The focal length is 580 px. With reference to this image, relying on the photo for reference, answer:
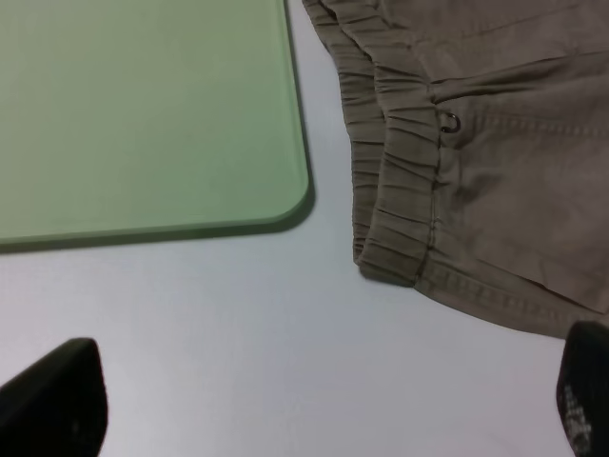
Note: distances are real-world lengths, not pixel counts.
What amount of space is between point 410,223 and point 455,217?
44 mm

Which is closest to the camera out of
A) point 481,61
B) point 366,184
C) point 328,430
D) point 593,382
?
point 593,382

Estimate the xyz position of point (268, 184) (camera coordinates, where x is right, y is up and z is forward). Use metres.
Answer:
(-0.029, 0.034, 0.413)

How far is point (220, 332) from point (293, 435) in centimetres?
7.6

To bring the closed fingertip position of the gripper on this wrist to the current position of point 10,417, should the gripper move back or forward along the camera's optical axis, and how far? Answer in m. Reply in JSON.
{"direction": "back", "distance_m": 0.033}

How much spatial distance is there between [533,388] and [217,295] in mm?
203

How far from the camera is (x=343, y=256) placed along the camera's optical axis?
392 millimetres

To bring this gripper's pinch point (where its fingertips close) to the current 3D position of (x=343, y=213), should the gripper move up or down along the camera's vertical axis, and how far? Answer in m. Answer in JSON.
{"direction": "up", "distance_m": 0.043}

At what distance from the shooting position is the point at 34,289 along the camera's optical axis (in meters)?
0.37

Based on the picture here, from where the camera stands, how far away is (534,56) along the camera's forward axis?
0.47 metres

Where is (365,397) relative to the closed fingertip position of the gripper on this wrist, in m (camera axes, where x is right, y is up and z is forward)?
(0.030, -0.068, 0.220)

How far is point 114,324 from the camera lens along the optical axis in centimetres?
36.0

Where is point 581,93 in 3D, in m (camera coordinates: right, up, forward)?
(0.213, 0.108, 0.455)

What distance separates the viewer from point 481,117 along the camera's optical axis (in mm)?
441

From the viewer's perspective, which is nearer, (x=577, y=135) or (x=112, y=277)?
(x=112, y=277)

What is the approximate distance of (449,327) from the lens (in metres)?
0.37

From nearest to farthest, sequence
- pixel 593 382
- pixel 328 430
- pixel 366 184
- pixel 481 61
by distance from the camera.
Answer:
pixel 593 382, pixel 328 430, pixel 366 184, pixel 481 61

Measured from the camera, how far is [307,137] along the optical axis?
0.44m

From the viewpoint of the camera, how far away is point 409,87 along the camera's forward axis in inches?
17.41

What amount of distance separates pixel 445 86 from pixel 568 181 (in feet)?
0.38

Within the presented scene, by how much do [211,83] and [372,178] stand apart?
158mm

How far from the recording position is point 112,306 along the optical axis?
0.36 m

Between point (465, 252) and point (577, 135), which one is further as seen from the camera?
point (577, 135)

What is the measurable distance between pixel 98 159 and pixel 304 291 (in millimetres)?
179

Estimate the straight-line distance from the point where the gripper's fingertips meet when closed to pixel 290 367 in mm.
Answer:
234

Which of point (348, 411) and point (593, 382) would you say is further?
point (348, 411)

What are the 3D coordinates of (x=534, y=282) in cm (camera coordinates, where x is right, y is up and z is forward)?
(14.8, -3.3, 38.3)
